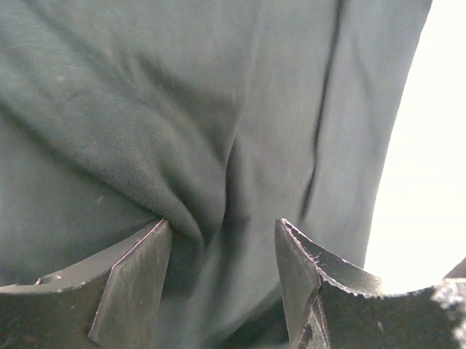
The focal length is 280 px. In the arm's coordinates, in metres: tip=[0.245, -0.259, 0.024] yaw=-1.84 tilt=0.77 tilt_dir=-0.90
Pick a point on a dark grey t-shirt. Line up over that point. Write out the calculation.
Dark grey t-shirt: at (222, 118)
Going straight down, the gripper lands at: (213, 217)
Offset right in the picture ≈ 0.005 m
Offset up in the picture ≈ 0.053 m
Picture right, in the arm's axes = (cos(yaw), sin(yaw)) = (cos(-1.84), sin(-1.84)) = (-0.266, -0.964)
Picture up, in the arm's axes = (-sin(yaw), cos(yaw)) = (0.964, -0.266)
Move = offset right × picture right + offset up × picture up = 0.005 × (-0.266, -0.964) + 0.053 × (0.964, -0.266) = (0.050, -0.019) m
Target = tip + move = (0.245, -0.259) + (0.050, -0.019) = (0.295, -0.278) m
Distance to move = √(0.050² + (-0.019)²) = 0.053 m
Lined up to begin with (within 0.02 m)? 0.053 ≥ 0.02, so no
